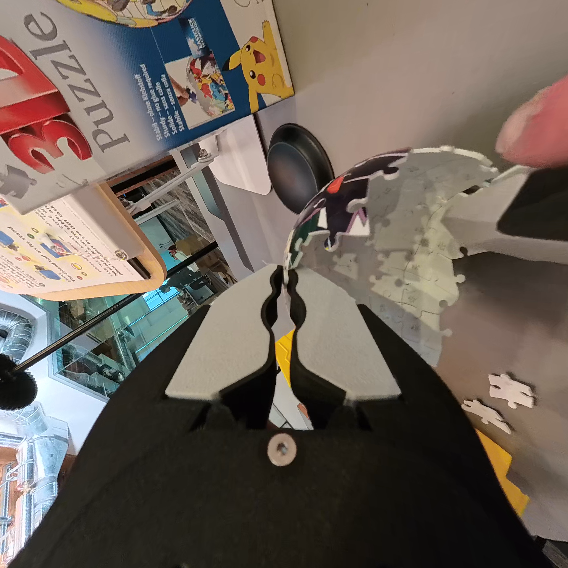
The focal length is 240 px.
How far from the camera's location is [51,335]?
3042mm

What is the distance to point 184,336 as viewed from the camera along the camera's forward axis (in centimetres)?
8.0

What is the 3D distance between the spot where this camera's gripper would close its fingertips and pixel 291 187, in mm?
129

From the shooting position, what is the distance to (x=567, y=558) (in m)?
1.511

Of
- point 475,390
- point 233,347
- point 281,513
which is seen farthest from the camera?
point 475,390

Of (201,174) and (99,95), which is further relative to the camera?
(201,174)

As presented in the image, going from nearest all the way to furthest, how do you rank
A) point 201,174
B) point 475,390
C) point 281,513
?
point 281,513
point 475,390
point 201,174

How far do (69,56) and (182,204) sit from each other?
13.773ft

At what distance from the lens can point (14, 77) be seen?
4.13 inches

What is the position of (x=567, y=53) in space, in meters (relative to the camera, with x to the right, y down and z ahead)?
(0.103, -0.084, 0.087)

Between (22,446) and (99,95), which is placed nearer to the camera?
(99,95)

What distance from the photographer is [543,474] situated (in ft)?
0.745

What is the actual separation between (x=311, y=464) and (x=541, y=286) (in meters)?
0.171

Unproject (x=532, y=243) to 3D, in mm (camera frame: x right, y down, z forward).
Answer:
(57, -9, 55)

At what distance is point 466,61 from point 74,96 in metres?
0.185

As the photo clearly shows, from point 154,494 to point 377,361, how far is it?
0.061 m

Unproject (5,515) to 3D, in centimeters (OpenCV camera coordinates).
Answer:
(-249.0, 206.9, 213.3)

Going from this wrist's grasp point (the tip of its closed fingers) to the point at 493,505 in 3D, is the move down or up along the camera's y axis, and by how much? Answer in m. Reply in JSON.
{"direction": "down", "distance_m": 0.052}

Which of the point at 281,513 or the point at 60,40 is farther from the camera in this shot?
the point at 60,40

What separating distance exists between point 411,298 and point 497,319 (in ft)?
0.192

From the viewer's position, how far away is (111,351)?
4.872m

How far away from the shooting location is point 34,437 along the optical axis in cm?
238.5

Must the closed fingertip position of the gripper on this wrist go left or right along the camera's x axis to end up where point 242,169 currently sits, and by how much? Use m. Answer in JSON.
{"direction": "left", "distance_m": 0.055}

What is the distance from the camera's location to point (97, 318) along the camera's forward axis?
1552 mm

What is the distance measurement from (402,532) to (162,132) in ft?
0.625

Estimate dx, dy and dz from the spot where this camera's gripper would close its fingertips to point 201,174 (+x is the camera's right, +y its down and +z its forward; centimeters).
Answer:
(-15.1, -19.1, 29.5)

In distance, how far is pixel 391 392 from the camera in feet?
0.209
